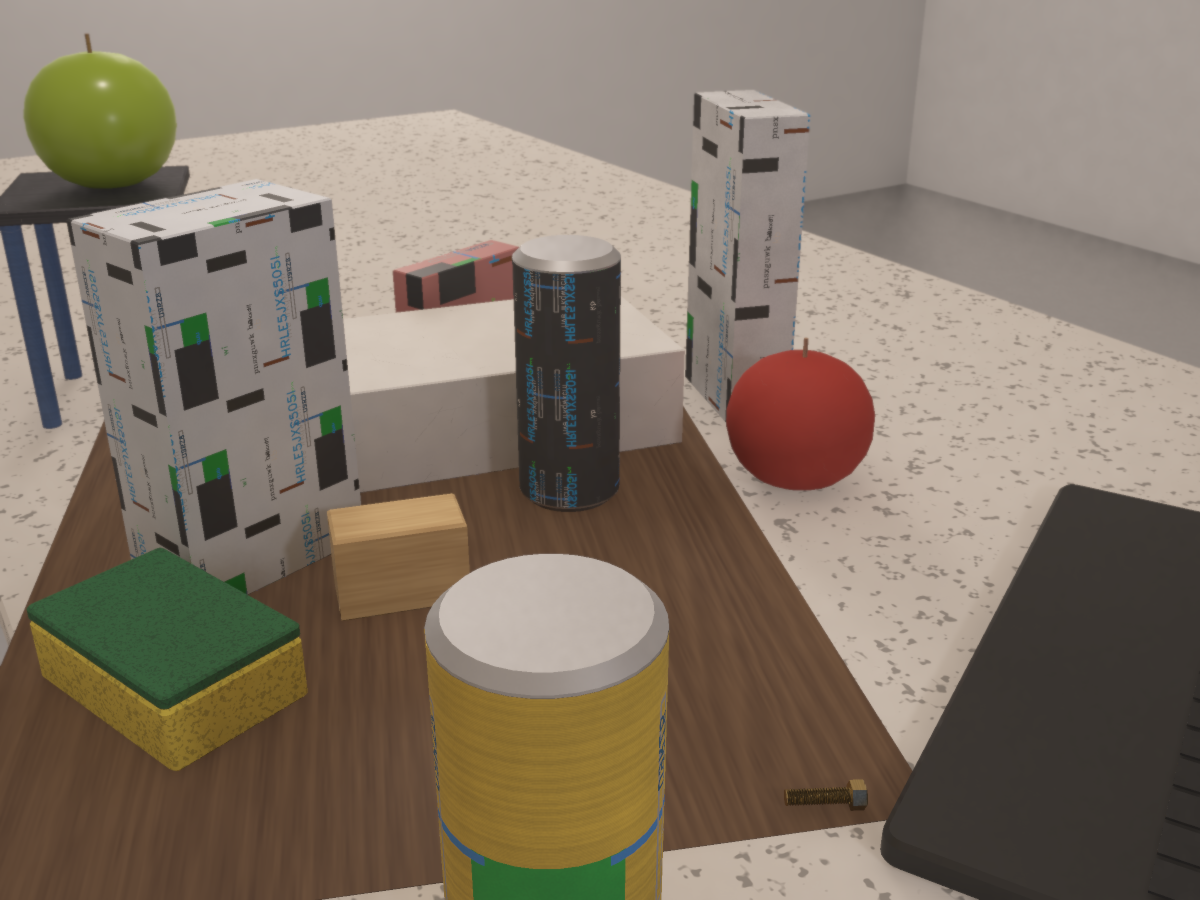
Seen from the camera, pixel (628, 198) lies at a depth of 1224 millimeters.
The range from the camera to the box at (222, 374) is 518 millimeters.
In camera coordinates, the block at (396, 554) has a depth of 536 millimeters.
distance from pixel (107, 463) to the box at (222, 374) is roughly 208 millimeters
